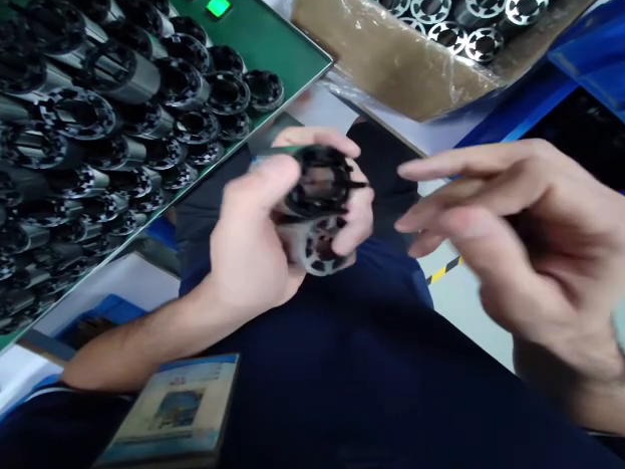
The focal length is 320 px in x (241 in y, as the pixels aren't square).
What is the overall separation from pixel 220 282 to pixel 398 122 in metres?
0.448

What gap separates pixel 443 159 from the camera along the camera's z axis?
14.6cm

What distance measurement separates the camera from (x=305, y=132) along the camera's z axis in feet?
0.554

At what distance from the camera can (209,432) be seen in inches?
7.07

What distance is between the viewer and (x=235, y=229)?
0.138 metres

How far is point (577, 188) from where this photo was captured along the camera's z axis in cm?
11.9

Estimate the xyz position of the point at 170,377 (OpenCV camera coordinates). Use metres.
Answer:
(-0.104, 0.138, 0.231)

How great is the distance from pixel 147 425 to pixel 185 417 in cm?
2.3

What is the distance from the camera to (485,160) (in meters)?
0.142

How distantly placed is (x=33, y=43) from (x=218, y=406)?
0.355m

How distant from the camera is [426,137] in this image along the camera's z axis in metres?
0.489

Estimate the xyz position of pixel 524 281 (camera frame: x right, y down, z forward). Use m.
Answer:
(0.082, 0.024, 0.126)

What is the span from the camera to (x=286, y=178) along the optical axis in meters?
0.134

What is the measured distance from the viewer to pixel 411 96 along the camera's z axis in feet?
1.282

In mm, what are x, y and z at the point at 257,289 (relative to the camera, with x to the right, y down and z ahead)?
(-28, 37, 163)
